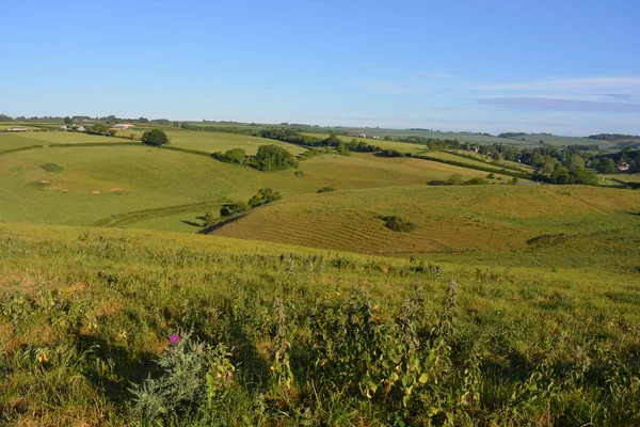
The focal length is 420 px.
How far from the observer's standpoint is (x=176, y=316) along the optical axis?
24.8ft

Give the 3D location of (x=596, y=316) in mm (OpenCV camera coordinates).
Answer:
(6105, 2270, 9180)

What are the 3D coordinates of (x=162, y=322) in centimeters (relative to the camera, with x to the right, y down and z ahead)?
(-267, 186, 707)

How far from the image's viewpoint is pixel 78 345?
6.18 m

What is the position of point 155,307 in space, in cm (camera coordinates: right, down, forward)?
(-302, 173, 763)

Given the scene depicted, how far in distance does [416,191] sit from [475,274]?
5678cm

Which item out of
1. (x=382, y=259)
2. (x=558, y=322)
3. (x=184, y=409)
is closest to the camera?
(x=184, y=409)

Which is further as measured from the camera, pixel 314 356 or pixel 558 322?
pixel 558 322

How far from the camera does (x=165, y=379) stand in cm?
409

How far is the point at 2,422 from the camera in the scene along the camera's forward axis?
3.85 m

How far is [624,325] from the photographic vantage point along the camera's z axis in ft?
28.0

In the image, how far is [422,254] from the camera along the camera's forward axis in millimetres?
40469

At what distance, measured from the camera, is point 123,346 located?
6.14 metres

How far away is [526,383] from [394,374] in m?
1.29

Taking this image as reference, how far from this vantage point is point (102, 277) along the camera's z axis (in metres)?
10.1

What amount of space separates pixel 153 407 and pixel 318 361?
1709 millimetres

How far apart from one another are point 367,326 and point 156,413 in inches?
91.4

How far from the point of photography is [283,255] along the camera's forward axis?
1656cm

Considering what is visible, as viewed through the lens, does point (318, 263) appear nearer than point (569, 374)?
No

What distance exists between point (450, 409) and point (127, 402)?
306cm

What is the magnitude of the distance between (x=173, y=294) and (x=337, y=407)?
5.78m

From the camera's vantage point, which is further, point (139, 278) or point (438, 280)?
point (438, 280)

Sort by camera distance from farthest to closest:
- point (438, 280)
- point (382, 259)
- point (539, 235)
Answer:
1. point (539, 235)
2. point (382, 259)
3. point (438, 280)
